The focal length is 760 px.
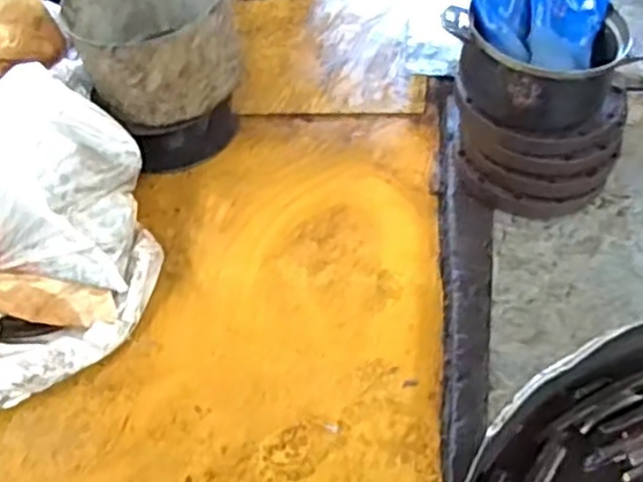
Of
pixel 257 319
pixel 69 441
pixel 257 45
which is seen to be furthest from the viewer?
pixel 257 45

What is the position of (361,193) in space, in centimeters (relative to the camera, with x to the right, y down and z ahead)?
(7.1, -8.3, 134.4)

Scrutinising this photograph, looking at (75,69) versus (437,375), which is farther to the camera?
(75,69)

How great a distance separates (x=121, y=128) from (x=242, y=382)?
0.507m

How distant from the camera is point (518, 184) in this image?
1.209m

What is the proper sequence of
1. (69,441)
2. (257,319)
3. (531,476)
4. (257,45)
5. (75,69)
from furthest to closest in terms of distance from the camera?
1. (257,45)
2. (75,69)
3. (257,319)
4. (69,441)
5. (531,476)

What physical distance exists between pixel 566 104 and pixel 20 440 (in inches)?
35.35

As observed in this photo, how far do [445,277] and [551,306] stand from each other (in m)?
0.164

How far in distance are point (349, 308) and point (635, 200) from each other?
1.686 ft

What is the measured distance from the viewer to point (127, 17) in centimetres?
144.6

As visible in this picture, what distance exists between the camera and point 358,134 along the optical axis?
4.743 feet

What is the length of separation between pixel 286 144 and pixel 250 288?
346 millimetres

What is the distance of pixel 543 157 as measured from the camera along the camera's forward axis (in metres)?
1.156

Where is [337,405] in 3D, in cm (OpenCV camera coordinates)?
(2.3, 23.3, 107.9)

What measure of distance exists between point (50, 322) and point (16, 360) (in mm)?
87

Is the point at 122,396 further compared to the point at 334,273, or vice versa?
the point at 334,273

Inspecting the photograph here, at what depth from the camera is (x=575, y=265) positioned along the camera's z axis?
3.877 feet

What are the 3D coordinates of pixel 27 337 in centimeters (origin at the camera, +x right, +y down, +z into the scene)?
(-44.0, 14.4, 113.6)

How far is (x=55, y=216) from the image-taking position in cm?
116.4

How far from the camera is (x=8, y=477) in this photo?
102.7cm

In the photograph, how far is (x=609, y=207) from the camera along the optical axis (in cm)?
125.8

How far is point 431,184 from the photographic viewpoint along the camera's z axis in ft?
4.365

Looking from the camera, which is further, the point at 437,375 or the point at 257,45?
the point at 257,45
